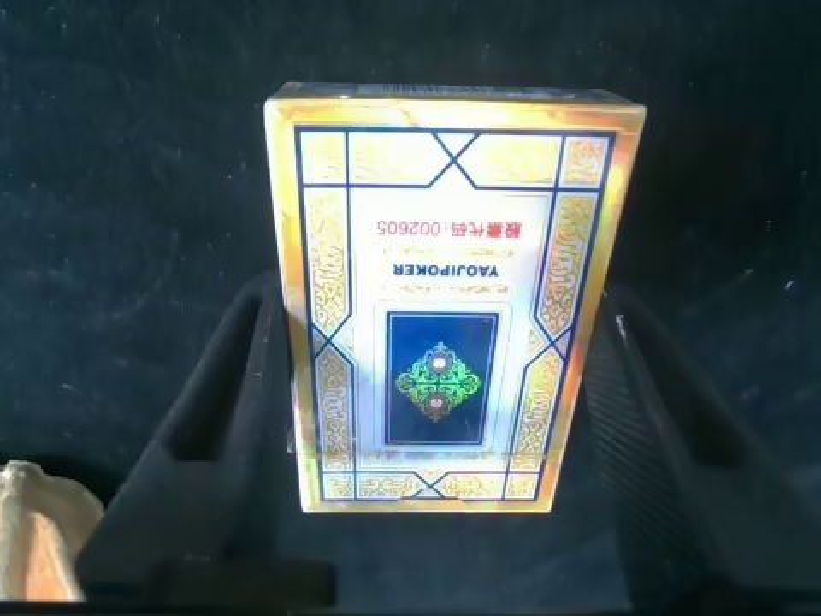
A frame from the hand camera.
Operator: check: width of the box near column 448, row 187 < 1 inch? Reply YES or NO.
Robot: NO
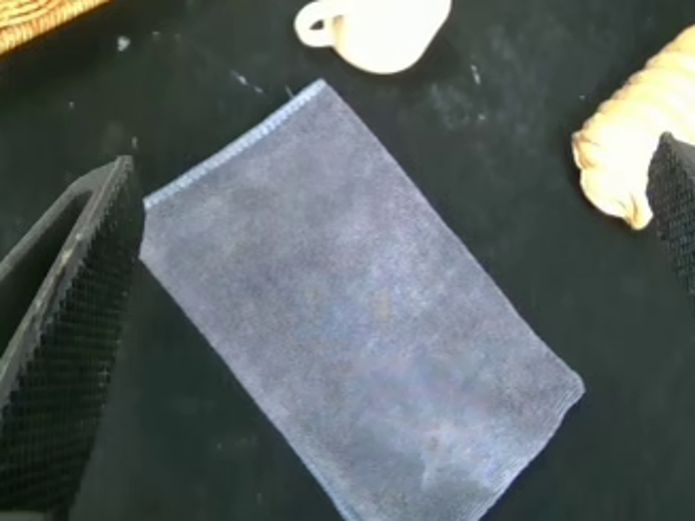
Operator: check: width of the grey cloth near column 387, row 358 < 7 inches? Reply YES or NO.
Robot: YES
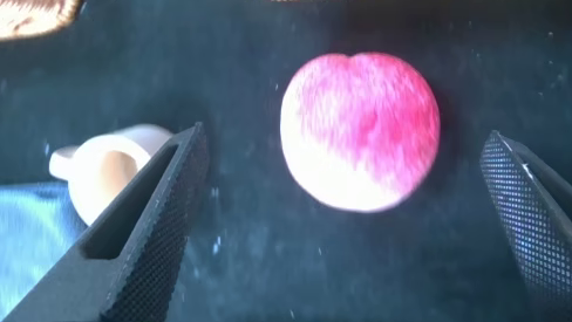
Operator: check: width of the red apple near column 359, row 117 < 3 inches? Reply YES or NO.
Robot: YES
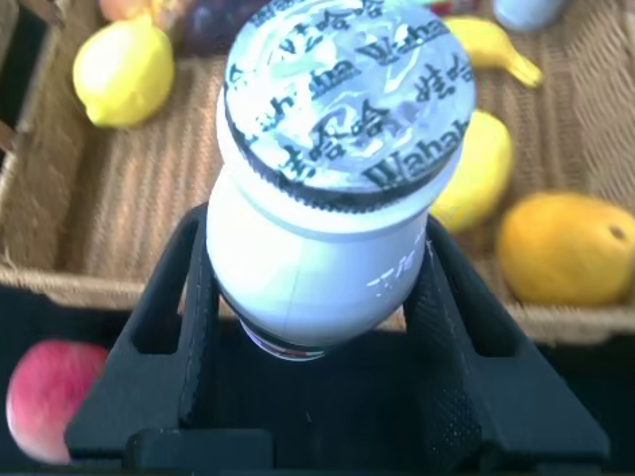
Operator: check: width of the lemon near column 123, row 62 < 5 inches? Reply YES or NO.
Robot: YES
